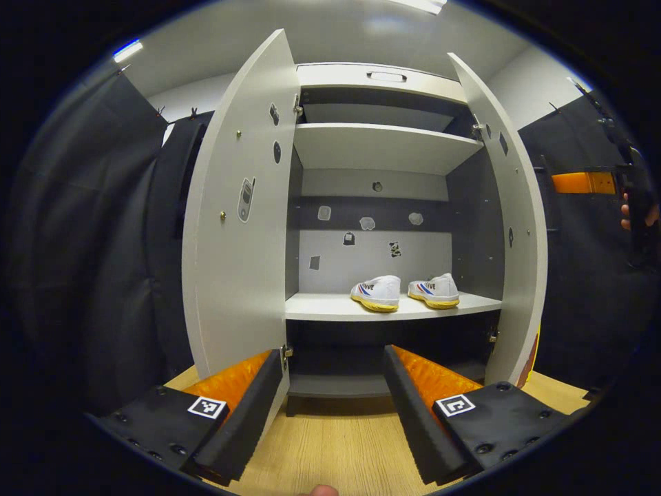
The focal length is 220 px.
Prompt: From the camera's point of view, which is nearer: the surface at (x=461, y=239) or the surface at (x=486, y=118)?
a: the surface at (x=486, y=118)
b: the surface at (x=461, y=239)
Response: a

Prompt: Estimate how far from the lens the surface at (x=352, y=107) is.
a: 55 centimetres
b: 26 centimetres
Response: a

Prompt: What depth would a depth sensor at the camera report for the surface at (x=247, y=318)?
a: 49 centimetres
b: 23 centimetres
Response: b

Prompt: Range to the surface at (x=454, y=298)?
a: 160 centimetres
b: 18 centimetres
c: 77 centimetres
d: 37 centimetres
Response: d

